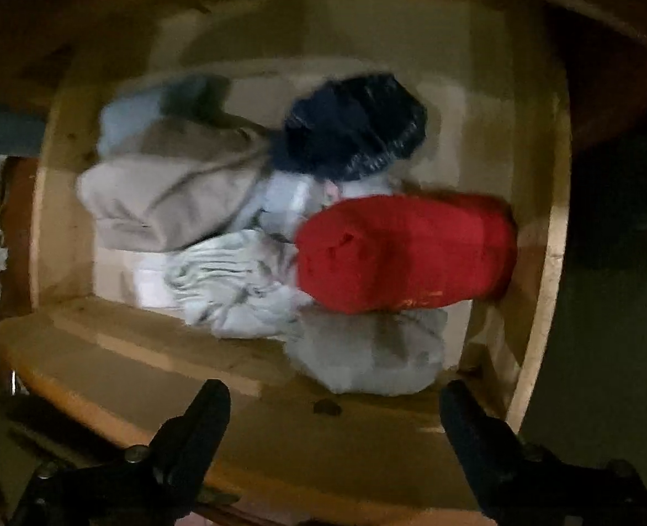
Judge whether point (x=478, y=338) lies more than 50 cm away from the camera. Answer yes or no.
No.
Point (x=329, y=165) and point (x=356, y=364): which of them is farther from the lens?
point (x=329, y=165)
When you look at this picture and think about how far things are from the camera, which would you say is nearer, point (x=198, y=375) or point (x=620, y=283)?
point (x=198, y=375)
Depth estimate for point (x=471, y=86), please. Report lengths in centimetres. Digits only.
19.6
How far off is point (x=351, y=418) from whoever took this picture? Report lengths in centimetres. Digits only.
14.9
